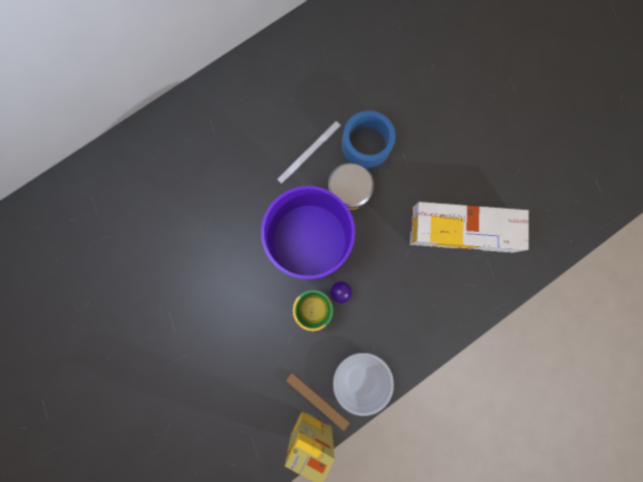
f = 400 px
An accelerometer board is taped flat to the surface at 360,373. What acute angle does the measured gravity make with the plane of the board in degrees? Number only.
88
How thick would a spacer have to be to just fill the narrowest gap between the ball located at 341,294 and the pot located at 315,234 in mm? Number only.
20
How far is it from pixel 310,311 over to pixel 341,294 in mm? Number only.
71
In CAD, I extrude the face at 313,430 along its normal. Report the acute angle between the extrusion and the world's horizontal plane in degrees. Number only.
0
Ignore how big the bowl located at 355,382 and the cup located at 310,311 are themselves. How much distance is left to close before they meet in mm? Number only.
73
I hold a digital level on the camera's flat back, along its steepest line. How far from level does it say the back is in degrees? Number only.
7
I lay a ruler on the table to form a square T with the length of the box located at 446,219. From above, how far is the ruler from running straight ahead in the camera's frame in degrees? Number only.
4
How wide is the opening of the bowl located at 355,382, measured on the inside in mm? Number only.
98
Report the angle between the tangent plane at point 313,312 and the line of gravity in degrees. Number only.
90
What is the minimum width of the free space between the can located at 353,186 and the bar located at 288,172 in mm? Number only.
59
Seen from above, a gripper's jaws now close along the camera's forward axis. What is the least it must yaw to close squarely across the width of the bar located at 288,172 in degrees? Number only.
46
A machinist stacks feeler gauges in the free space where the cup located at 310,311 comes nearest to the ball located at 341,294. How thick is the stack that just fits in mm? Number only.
11
